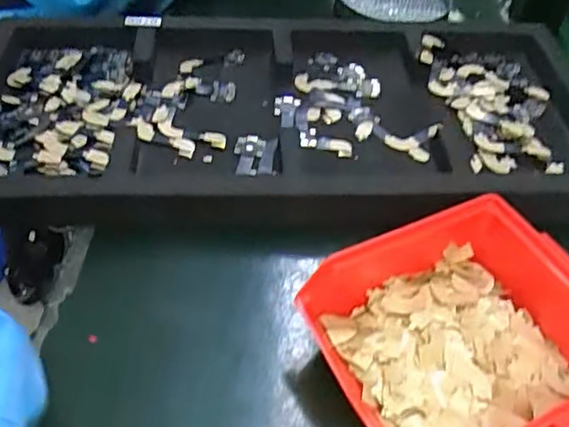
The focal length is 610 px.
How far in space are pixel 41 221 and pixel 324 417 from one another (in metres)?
0.213

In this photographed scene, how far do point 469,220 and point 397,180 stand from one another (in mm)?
72

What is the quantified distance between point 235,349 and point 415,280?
11.1 centimetres

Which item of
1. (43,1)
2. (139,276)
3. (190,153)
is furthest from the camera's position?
(43,1)

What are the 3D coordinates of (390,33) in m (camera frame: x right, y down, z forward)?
(0.091, -0.156, 0.529)

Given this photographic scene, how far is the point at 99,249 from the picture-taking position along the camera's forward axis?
1.300 feet

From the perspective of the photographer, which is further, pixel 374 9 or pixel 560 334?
pixel 374 9

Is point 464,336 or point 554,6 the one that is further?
point 554,6

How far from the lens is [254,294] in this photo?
0.377 meters

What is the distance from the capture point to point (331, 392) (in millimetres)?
337

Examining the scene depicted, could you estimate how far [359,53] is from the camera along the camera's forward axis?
0.518 m

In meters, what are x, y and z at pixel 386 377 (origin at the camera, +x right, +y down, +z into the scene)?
(0.053, 0.084, 0.317)

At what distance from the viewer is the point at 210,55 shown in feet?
1.776

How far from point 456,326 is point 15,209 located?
0.905 ft

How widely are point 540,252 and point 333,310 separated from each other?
116 millimetres

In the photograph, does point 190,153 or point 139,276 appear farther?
point 190,153

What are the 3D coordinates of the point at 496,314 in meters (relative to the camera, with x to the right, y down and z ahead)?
(0.117, 0.056, 0.340)

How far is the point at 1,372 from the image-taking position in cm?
26.9

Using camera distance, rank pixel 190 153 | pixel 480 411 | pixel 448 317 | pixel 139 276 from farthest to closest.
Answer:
1. pixel 190 153
2. pixel 139 276
3. pixel 448 317
4. pixel 480 411

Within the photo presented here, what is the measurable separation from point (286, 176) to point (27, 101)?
0.717 ft

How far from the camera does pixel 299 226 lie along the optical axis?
410 mm

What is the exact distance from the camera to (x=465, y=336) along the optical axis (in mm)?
331

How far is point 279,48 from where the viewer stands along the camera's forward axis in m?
0.541
